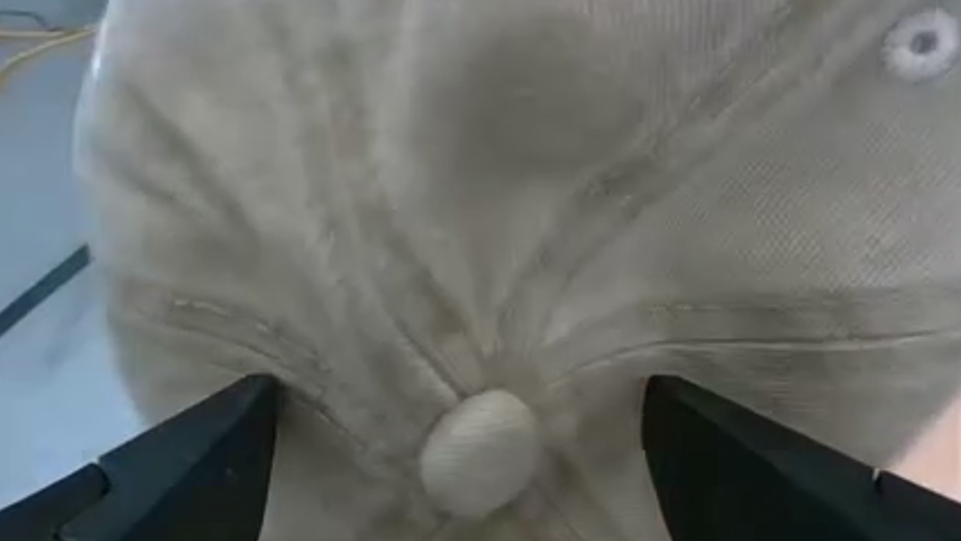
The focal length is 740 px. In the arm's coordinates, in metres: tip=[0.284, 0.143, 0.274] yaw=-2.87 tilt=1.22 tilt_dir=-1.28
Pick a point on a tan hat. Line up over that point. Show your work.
Tan hat: at (550, 132)
Spot straight below the gripper: (465, 416)
Offset right in the image ≈ 0.013 m
Offset up in the image ≈ 0.018 m
Image right, in the arm's axes = (cos(yaw), sin(yaw)) = (cos(-2.87), sin(-2.87)) = (-0.963, -0.268)
Image up, in the arm's axes = (-sin(yaw), cos(yaw)) = (0.268, -0.963)
Move = offset right × image right + offset up × image up = 0.013 × (-0.963, -0.268) + 0.018 × (0.268, -0.963) = (-0.008, -0.021) m
Goal = tip + move = (0.284, 0.143) + (-0.008, -0.021) = (0.276, 0.122) m
Distance to move = √((-0.008)² + (-0.021)²) = 0.022 m
Lined up before the move (within 0.02 m)? 0.022 ≥ 0.02, so no
